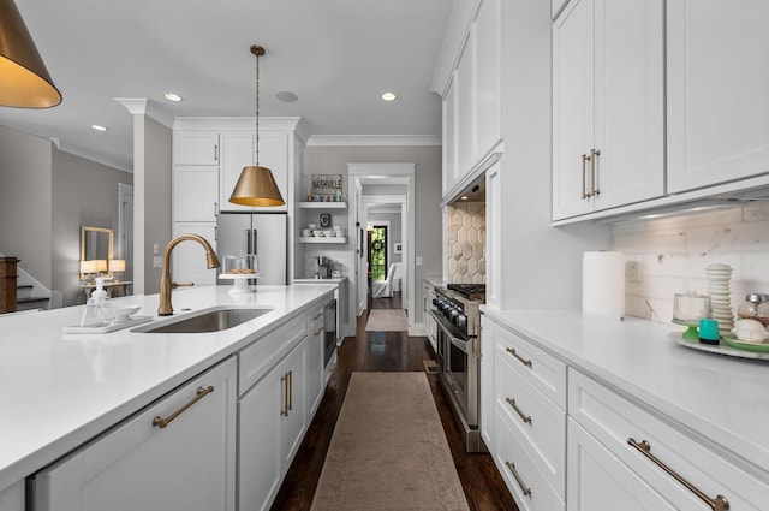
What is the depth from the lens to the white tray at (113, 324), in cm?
122.3
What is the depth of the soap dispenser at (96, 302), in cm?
125.9
